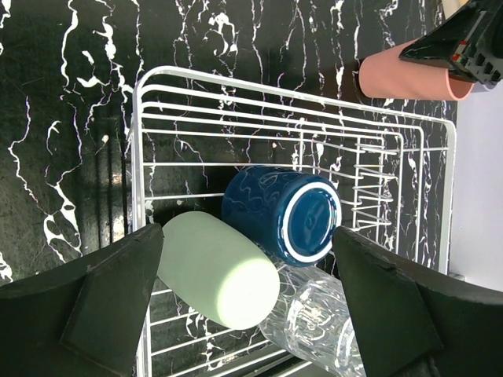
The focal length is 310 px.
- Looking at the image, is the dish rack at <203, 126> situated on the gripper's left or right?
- left
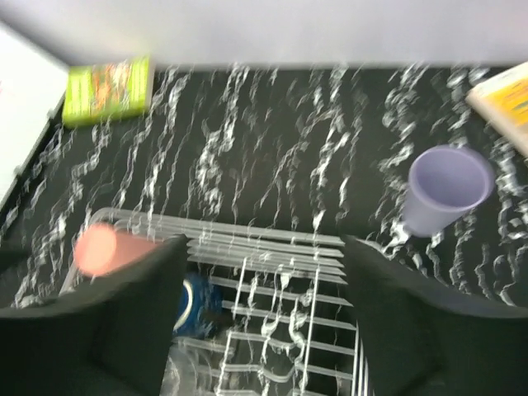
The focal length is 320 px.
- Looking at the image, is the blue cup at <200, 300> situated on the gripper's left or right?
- left
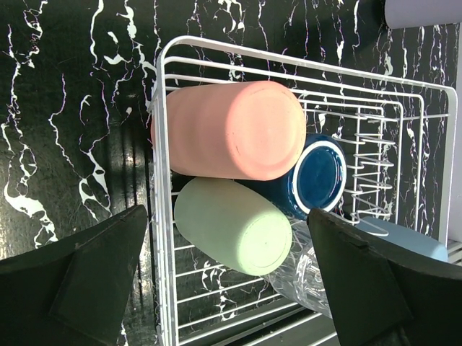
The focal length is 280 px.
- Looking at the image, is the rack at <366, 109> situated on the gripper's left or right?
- right
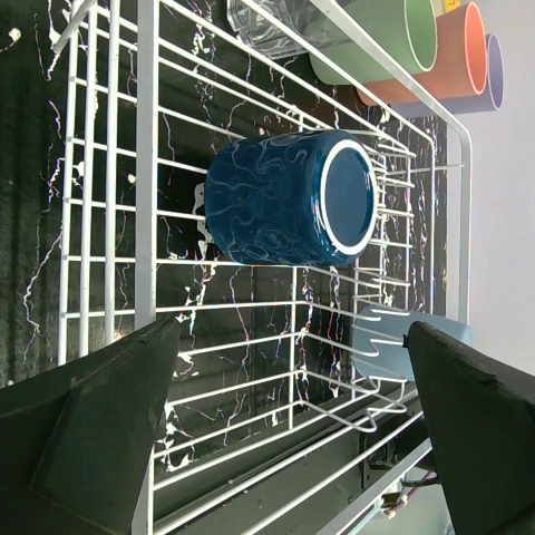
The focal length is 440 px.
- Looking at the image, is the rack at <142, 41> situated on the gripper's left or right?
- left
